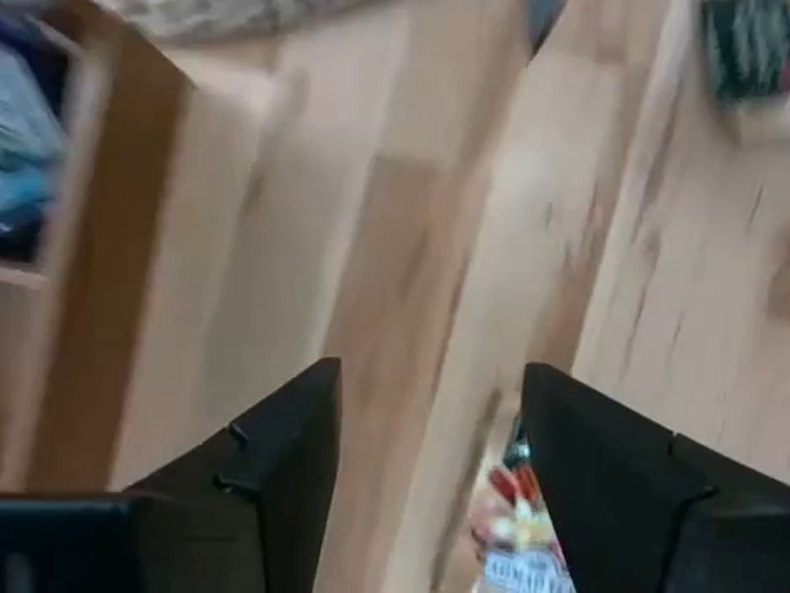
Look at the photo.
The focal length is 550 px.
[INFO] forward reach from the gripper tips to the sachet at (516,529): 2.0 in
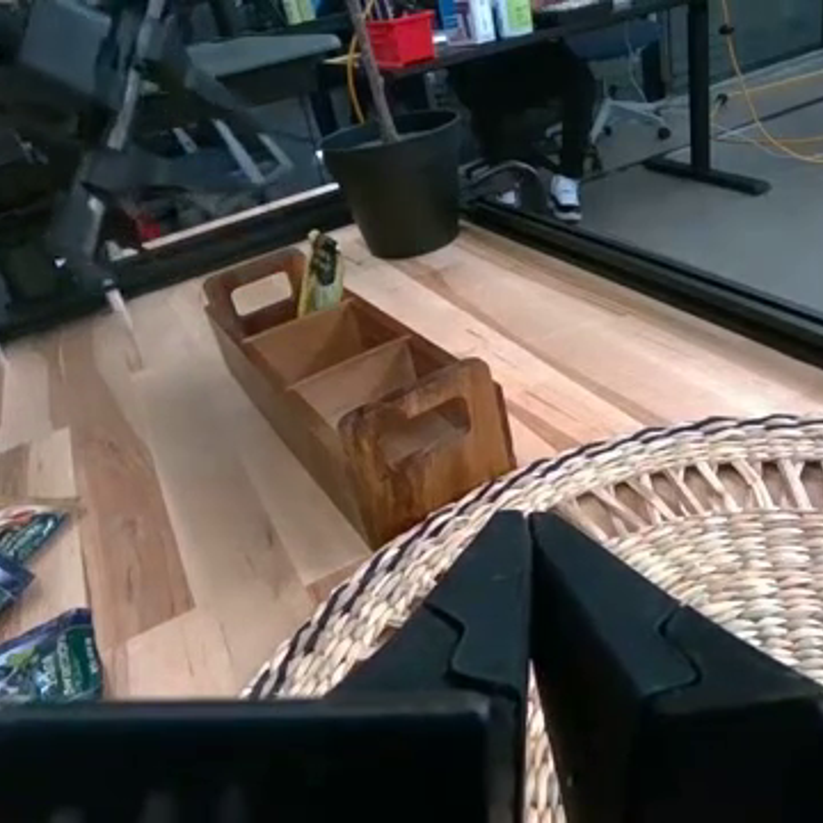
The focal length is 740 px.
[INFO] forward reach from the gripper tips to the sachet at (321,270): 14.9 in
